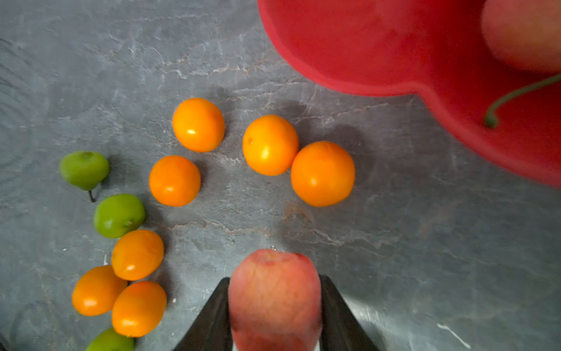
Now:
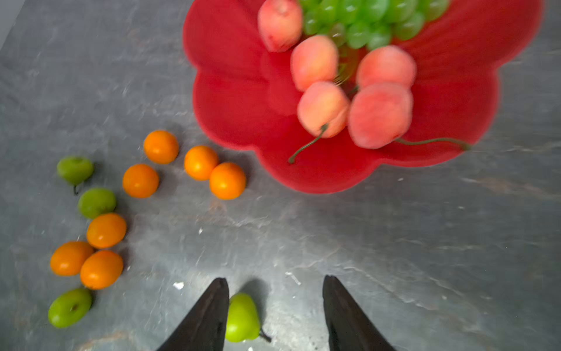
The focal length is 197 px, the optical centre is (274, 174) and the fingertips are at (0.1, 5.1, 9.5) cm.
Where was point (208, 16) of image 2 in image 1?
out of view
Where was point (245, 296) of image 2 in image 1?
out of view
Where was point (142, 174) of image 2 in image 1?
[177, 171]
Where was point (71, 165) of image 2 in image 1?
[80, 165]
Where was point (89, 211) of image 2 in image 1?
[109, 229]
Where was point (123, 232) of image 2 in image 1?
[160, 254]
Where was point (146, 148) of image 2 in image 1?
[176, 129]
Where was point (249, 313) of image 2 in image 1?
out of view
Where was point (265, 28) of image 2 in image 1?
out of view
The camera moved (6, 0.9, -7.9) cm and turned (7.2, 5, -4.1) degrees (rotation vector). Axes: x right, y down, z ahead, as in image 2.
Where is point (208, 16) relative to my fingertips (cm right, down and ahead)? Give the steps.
In image 1: out of view, so can't triangulate
Depth ≈ 18.9 cm
Right of the camera ≈ -6.3 cm
Down from the camera ≈ -14.2 cm
Offset = (right, down, depth) − fingertips = (-6.3, -14.2, 18.9) − (0.1, 5.1, 9.5) = (-6.4, -19.3, 9.4) cm
Would closing now pinch that exact spot? no
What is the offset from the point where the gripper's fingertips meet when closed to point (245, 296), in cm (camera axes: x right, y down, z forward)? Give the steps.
In image 1: out of view, so can't triangulate
Depth ≈ 17.0 cm
Right of the camera ≈ -2.5 cm
Down from the camera ≈ 9.8 cm
Offset = (right, down, depth) − fingertips = (-2.5, 9.8, 17.0) − (0.1, 5.1, 9.5) = (-2.6, 4.7, 7.5) cm
Would closing now pinch that exact spot? no
